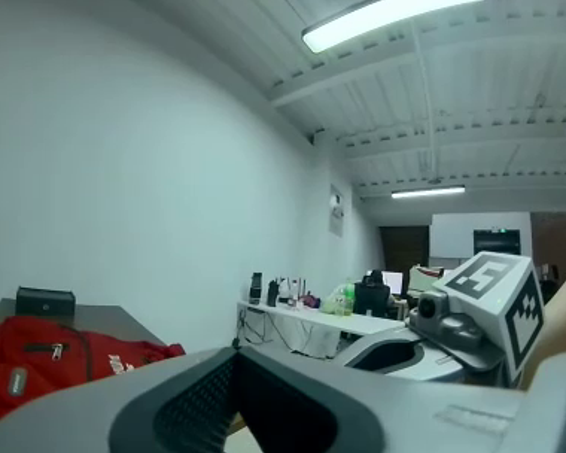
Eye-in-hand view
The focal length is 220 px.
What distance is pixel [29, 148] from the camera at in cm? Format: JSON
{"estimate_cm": 60}
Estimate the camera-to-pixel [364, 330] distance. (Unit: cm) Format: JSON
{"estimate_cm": 124}
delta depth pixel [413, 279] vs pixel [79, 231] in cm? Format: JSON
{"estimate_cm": 164}
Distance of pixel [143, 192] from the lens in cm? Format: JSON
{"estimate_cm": 112}
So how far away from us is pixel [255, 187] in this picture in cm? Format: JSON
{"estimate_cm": 196}
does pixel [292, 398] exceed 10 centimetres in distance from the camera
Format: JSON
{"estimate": false}
